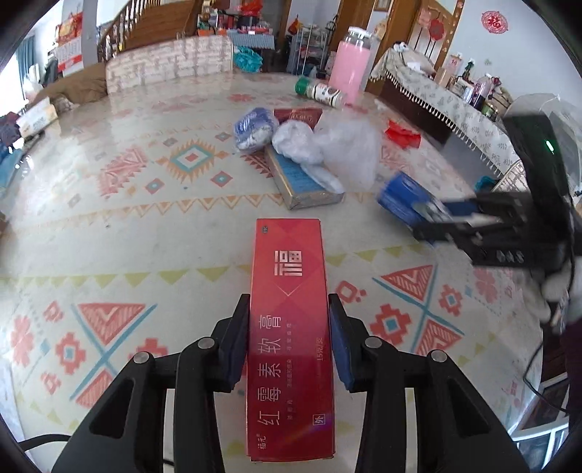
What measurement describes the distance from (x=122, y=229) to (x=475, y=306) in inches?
13.78

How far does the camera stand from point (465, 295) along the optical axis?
6.77 inches

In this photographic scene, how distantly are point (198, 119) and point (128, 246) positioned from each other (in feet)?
0.77

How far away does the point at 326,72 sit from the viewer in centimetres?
281.3

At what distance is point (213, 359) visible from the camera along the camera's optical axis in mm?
71

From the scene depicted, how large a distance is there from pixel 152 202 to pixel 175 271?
8.2 cm

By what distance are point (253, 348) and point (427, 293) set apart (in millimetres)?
156

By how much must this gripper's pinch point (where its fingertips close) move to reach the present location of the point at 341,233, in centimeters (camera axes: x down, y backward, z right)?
(-4.2, -6.1, 4.4)

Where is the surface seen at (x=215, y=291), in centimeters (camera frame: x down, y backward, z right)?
(3.4, -14.3, -5.1)

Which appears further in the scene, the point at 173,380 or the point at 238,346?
the point at 238,346

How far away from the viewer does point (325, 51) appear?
2686 mm

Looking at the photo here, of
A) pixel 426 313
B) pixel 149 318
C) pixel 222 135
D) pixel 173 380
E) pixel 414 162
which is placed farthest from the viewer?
pixel 414 162

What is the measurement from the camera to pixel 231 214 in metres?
0.18

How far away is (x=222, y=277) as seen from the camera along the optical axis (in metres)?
0.15

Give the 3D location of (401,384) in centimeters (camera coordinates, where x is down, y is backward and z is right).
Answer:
(4.4, -5.3, 3.5)

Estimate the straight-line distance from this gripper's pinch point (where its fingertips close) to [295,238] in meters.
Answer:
0.04

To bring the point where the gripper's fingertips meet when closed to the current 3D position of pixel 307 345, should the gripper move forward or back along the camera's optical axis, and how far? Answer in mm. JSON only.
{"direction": "back", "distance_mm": 31}

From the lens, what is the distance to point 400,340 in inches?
5.53

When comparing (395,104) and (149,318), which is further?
(395,104)

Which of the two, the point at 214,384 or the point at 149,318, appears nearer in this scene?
the point at 214,384

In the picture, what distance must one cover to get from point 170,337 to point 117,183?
18.4cm

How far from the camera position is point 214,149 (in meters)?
0.24

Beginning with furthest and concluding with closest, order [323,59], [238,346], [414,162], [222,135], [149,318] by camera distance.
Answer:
1. [323,59]
2. [414,162]
3. [222,135]
4. [149,318]
5. [238,346]

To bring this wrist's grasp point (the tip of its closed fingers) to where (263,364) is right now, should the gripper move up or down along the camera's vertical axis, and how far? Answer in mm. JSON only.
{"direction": "down", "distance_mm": 22}

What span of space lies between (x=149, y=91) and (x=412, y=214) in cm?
61.1

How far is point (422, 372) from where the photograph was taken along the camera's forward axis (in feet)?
0.20

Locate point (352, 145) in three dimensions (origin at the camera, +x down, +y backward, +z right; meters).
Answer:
(-0.098, -0.206, 0.063)
